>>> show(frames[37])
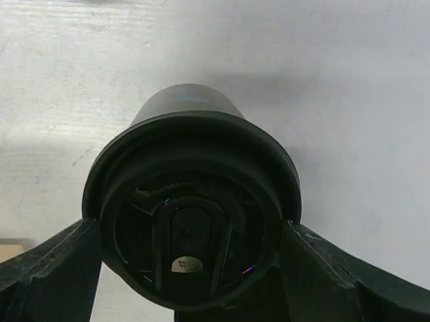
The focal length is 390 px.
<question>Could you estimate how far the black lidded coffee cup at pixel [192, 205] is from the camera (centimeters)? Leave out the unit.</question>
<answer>14.3</answer>
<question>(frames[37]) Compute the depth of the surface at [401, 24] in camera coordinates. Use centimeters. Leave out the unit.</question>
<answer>30.2</answer>
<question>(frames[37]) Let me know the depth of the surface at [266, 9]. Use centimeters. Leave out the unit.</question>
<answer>28.8</answer>
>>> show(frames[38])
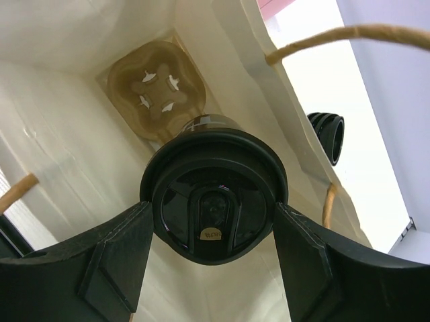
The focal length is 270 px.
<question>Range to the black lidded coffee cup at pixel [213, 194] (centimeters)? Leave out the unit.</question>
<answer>14.1</answer>
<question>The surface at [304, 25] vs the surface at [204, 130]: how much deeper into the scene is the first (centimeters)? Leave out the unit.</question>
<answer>37.8</answer>
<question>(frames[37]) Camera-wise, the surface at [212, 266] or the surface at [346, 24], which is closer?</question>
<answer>surface at [212, 266]</answer>
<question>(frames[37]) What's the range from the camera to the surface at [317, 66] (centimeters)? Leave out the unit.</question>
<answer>30.8</answer>
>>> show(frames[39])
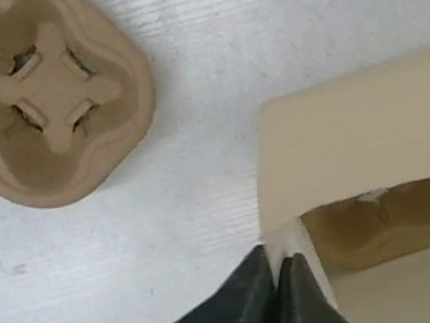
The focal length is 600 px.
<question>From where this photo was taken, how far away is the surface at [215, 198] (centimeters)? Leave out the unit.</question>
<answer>39.1</answer>
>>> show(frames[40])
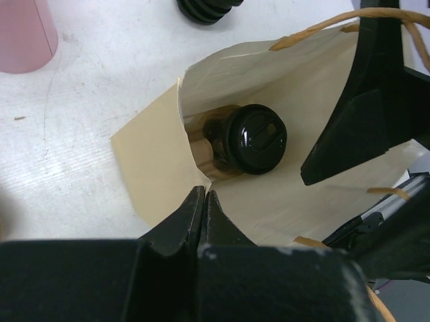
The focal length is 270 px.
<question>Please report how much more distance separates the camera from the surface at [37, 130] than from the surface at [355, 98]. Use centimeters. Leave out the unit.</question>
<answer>17.7</answer>
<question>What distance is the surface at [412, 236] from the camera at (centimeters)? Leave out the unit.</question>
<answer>11.2</answer>
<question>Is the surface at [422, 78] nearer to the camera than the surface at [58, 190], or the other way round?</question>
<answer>surface at [422, 78]</answer>
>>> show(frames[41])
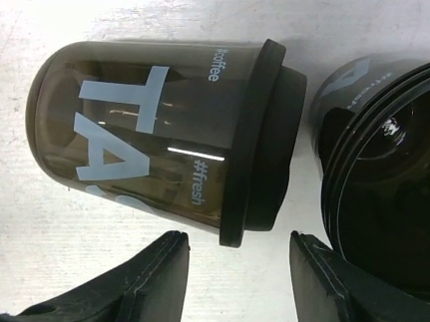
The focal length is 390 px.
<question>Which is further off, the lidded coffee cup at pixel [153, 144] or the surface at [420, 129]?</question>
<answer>surface at [420, 129]</answer>
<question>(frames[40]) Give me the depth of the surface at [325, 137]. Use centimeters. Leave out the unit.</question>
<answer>17.8</answer>
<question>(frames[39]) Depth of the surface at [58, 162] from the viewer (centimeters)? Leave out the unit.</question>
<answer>35.5</answer>
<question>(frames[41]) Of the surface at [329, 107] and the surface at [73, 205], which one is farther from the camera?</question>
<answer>surface at [73, 205]</answer>
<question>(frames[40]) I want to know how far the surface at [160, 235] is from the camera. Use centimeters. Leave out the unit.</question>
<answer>8.1</answer>
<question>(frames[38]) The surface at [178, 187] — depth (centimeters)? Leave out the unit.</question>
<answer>14.0</answer>
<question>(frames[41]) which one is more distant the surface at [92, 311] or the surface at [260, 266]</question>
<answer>surface at [260, 266]</answer>
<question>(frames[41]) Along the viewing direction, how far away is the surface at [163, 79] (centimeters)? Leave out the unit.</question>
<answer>13.2</answer>
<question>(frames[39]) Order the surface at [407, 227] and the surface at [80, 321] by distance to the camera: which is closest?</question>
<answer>surface at [407, 227]</answer>
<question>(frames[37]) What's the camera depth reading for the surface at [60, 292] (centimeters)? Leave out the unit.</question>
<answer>9.1</answer>
